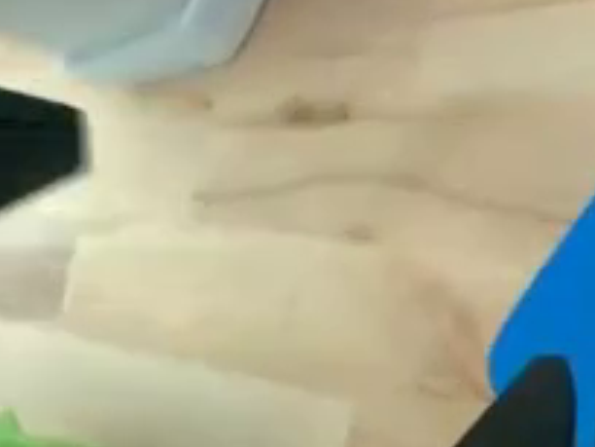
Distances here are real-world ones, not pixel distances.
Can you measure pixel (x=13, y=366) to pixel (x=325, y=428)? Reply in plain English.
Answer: The Euclidean distance from pixel (x=13, y=366) to pixel (x=325, y=428) measures 163mm.
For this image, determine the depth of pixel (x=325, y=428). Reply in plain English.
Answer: From the viewpoint of this photo, pixel (x=325, y=428) is 265mm away.
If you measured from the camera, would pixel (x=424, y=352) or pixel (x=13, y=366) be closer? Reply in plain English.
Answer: Between pixel (x=424, y=352) and pixel (x=13, y=366), the one closer to the camera is pixel (x=424, y=352).
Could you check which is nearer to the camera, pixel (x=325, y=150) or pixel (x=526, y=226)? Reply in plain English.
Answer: Looking at pixel (x=325, y=150) and pixel (x=526, y=226), what sits nearer the lens is pixel (x=526, y=226).
